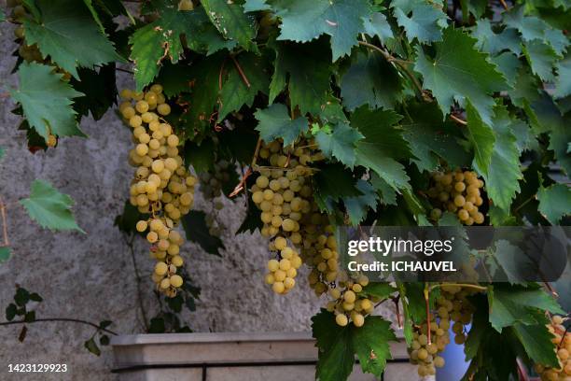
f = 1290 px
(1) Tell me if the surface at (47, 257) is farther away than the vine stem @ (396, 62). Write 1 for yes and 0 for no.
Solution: 1
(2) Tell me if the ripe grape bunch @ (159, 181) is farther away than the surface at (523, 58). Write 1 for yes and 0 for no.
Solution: 0
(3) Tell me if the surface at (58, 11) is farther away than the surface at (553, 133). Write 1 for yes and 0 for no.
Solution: 0
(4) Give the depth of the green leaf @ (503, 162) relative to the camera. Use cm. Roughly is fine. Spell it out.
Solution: one hundred sixty-seven centimetres
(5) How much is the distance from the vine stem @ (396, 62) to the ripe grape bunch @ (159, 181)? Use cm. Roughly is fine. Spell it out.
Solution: thirty-four centimetres
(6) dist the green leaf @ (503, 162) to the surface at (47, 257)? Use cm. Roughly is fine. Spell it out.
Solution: eighty centimetres
